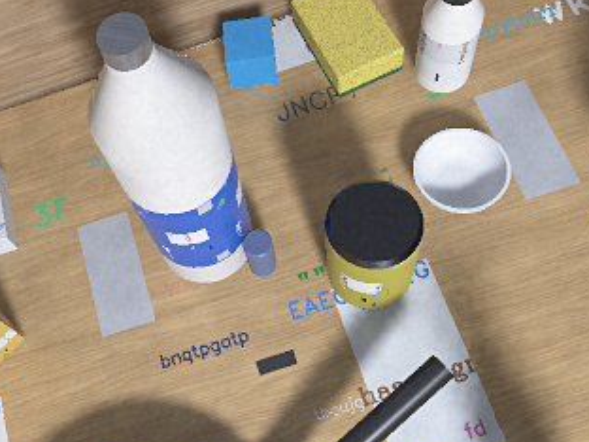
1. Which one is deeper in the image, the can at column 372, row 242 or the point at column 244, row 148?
The point at column 244, row 148.
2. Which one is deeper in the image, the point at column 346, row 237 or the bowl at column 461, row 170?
The bowl at column 461, row 170.
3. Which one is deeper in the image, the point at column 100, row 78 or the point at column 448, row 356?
The point at column 448, row 356.
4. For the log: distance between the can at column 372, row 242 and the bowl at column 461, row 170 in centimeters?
17.6 cm.
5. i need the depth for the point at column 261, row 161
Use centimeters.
75.7 cm.
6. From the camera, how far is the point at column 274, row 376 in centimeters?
67.4 cm.
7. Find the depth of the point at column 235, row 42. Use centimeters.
75.7 cm.
